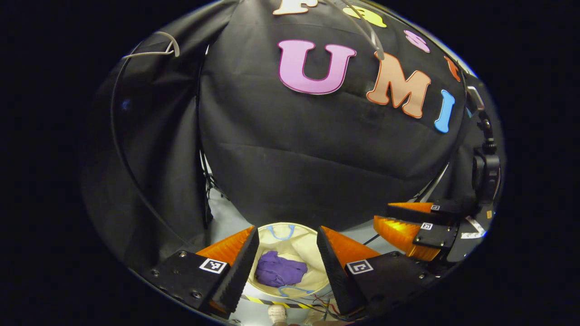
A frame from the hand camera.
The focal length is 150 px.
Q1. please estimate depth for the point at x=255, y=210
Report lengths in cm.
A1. 87.3

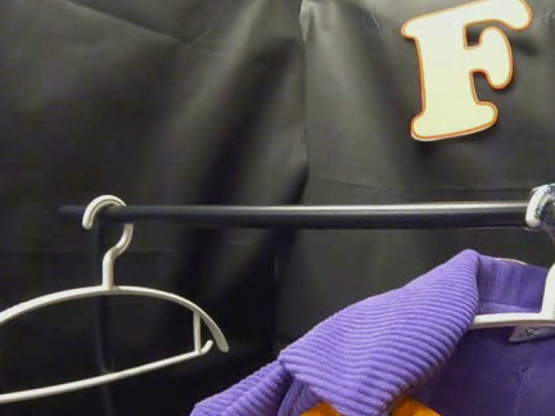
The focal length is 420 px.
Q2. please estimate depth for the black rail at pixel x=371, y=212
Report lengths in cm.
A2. 24.4

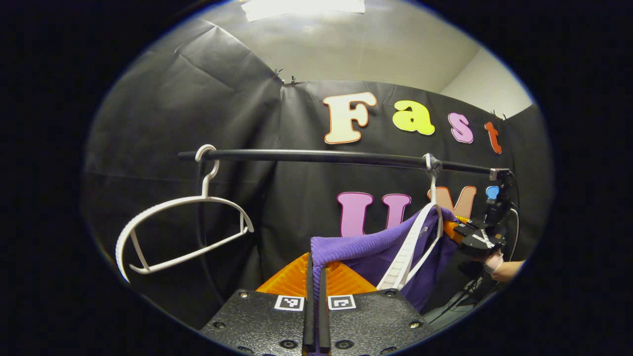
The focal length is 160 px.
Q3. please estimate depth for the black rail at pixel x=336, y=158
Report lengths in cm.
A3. 20.1

